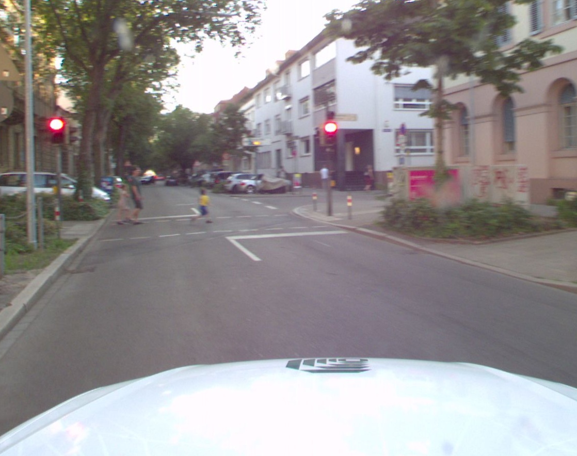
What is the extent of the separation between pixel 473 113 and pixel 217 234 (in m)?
11.3

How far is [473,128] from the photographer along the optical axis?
1831 cm

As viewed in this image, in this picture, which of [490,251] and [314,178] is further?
[314,178]

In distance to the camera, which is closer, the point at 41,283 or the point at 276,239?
the point at 41,283

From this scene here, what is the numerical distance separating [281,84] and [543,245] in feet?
126

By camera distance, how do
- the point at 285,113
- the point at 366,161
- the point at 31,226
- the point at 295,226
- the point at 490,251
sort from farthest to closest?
1. the point at 285,113
2. the point at 366,161
3. the point at 295,226
4. the point at 31,226
5. the point at 490,251

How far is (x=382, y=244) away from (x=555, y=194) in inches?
318

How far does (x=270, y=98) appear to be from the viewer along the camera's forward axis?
1970 inches

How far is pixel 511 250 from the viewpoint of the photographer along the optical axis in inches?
357

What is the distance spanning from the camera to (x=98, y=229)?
15.7m

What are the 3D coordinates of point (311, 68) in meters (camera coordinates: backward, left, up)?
(-36.54, -1.87, 11.92)

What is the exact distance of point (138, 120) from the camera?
4284 centimetres

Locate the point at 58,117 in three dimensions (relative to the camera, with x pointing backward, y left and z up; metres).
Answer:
(-14.65, 6.56, 3.19)

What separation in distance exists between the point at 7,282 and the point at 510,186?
460 inches

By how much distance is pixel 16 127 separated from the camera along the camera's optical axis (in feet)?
109

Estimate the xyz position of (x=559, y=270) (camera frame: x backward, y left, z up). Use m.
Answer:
(-7.38, -4.09, -0.61)

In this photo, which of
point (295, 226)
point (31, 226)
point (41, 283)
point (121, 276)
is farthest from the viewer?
point (295, 226)

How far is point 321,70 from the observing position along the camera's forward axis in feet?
114

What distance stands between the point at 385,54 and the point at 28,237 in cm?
886

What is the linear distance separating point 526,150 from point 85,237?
45.1 ft

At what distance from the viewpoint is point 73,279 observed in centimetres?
833

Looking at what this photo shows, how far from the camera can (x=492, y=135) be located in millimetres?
17800

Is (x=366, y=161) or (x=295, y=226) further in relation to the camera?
(x=366, y=161)
